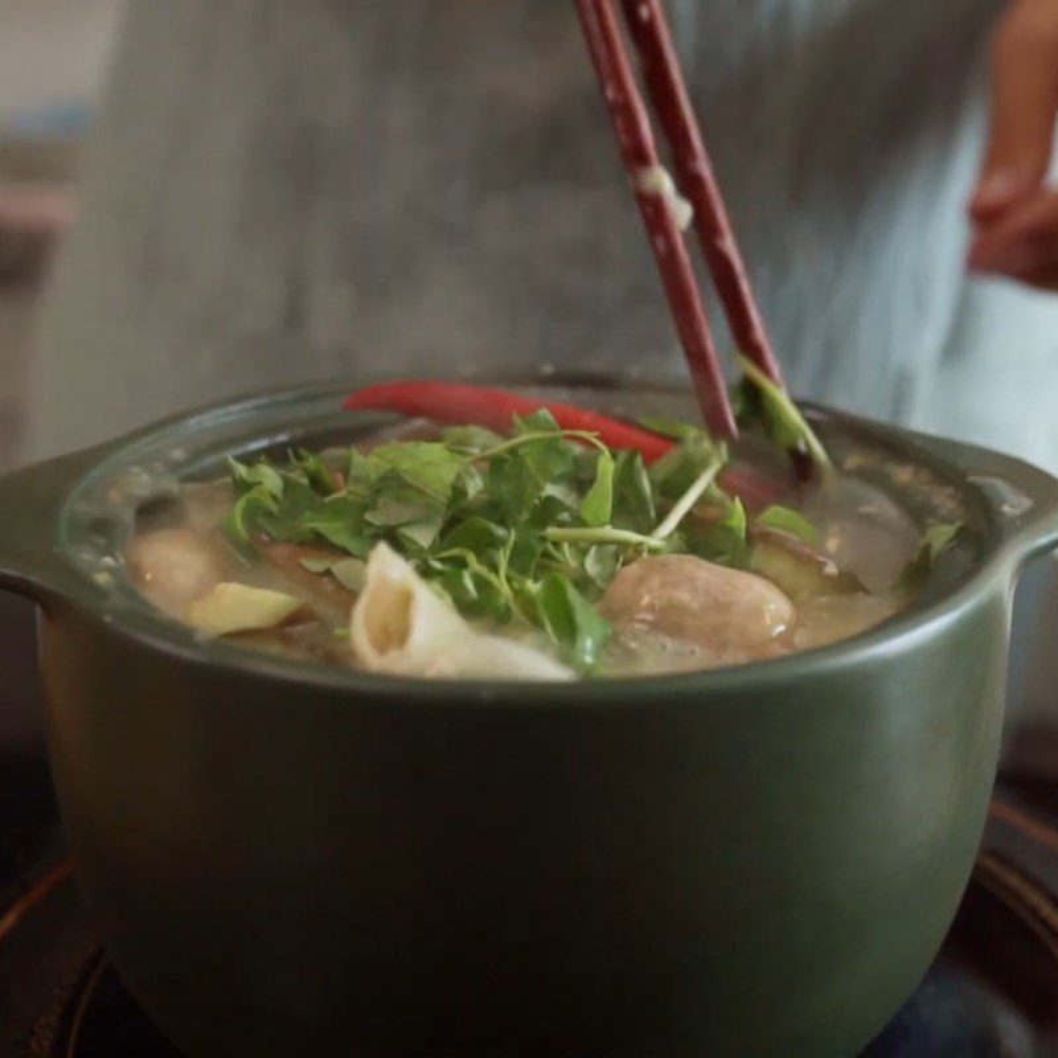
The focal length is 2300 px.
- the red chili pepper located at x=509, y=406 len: 4.0 inches
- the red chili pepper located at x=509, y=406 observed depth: 20.8 inches
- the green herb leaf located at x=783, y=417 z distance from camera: 19.9 inches
